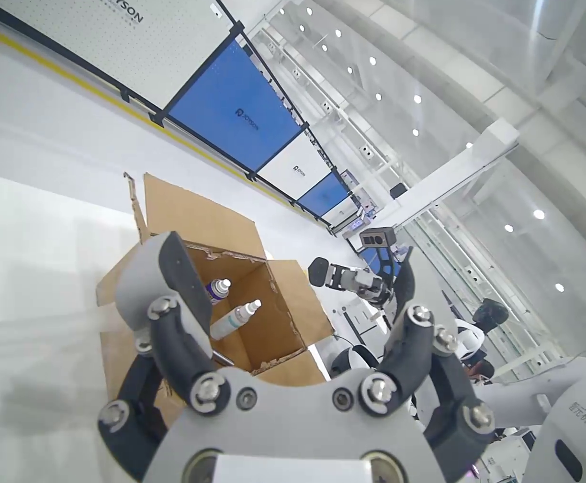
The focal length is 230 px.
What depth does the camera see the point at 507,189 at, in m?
approximately 6.553 m

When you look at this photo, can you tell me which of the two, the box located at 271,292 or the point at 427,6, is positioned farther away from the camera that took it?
the point at 427,6

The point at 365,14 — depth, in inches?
approximately 259.2 in

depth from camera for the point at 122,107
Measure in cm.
approximately 178.2 cm

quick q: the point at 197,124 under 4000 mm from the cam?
yes

